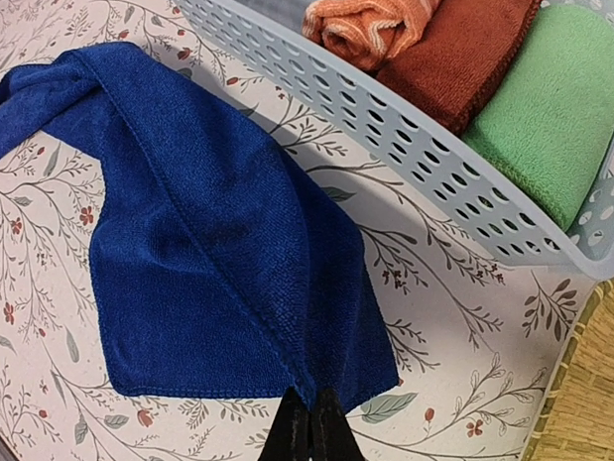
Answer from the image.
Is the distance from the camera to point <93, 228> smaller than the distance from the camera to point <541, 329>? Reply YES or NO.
NO
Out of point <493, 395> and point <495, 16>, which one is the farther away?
point <493, 395>
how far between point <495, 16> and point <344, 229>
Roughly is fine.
14 cm
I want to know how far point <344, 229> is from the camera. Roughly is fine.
17 cm
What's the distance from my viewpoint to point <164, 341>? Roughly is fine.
18 cm
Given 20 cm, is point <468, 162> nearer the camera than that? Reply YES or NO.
YES
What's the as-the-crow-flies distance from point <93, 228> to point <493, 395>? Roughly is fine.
28 cm
